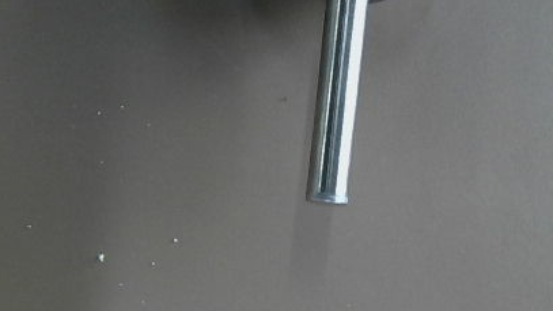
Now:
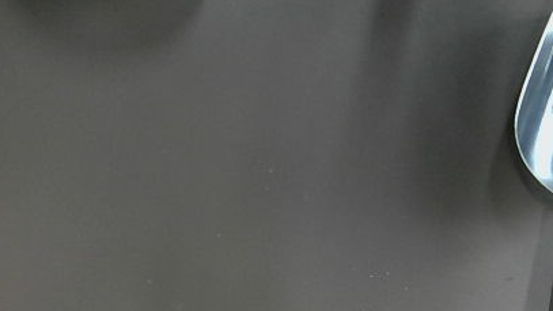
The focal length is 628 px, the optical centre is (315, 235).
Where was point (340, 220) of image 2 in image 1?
[46, 40]
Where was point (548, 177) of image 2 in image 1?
out of view
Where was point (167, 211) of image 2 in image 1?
out of view
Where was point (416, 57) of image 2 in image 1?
out of view
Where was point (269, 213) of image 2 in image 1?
out of view
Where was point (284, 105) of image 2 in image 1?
out of view
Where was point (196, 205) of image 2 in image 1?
out of view
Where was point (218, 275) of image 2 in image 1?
out of view
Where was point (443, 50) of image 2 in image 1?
out of view
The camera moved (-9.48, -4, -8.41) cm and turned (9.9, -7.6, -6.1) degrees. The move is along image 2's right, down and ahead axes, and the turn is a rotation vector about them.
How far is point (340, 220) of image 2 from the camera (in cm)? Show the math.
Match in image 1: (46, 40)
Lens distortion: small
Corrected for the turn = (46, 40) rotated by (-9.9, 7.6, 6.1) degrees = (163, 139)
Shift in x = 163 - 340 = -177 px
Pixels from centre = 163 - 315 = -152 px
Depth = (focal length × move right - pixels from centre × move ahead) / shift = (628 × (-9.48) - (-152) × (-8.41)) / (-177) = (-5953.44 - 1278.32) / (-177) = -7231.76 / (-177) = 40.9 cm
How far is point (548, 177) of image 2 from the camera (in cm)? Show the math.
Match in image 1: out of view, so can't triangulate
Depth by eye ≈ 38.5 cm
